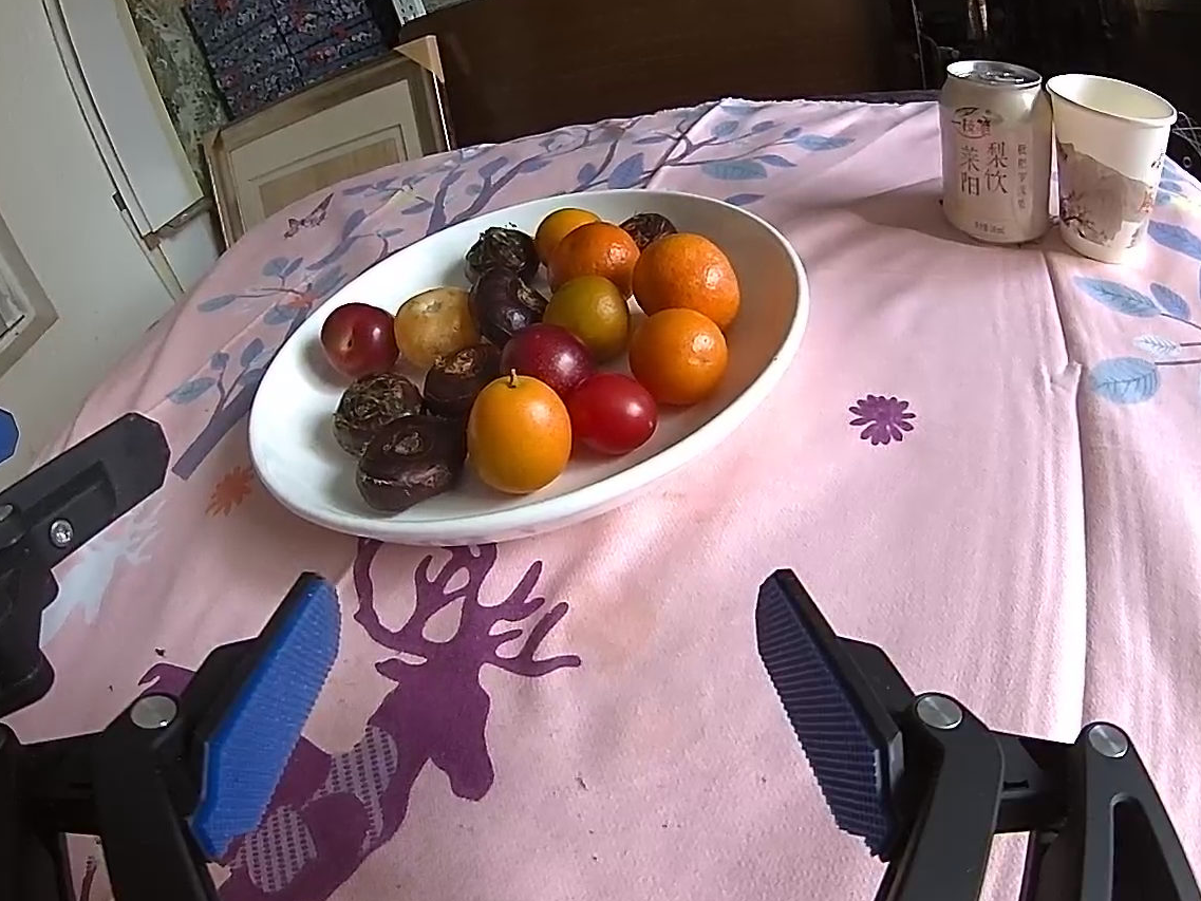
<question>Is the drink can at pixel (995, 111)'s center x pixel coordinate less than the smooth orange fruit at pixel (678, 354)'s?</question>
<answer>no</answer>
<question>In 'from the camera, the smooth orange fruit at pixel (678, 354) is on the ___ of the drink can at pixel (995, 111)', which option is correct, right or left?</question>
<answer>left</answer>
